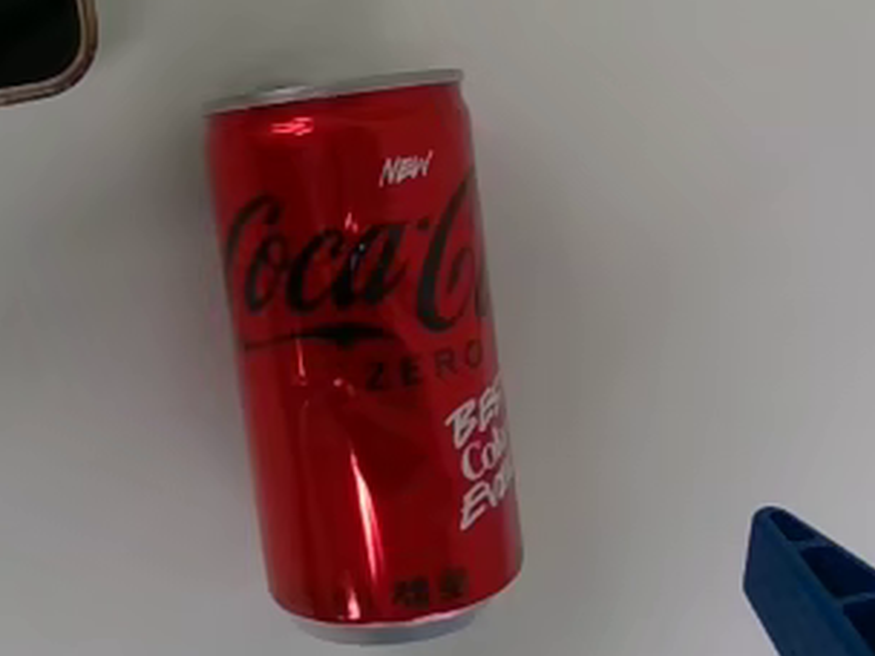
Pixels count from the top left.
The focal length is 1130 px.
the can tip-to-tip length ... 9.9 cm
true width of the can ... 4.9 cm
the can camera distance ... 20.4 cm
